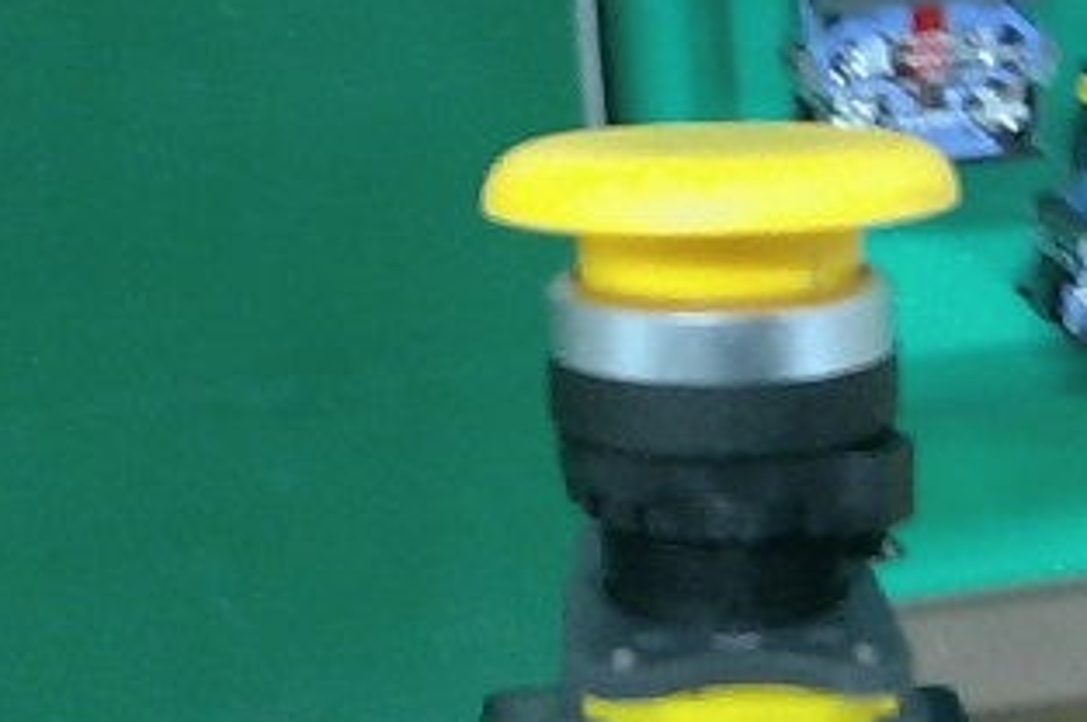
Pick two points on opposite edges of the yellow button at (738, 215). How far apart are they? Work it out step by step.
Physical span: about 3.3 cm
Opposite edges: (491, 215), (925, 215)
Span in the image = 925 - 491 = 434 px
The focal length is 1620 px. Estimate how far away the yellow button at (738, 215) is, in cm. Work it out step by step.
Depth = focal length * physical span / span in the image = 1620 * 3.3 / 434 = 12.3 cm
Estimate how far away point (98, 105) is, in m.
0.25
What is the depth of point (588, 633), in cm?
12.4
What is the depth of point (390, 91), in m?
0.25
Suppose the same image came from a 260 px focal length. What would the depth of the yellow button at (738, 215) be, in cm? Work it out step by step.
Depth = focal length * physical span / span in the image = 260 * 3.3 / 434 = 2.0 cm
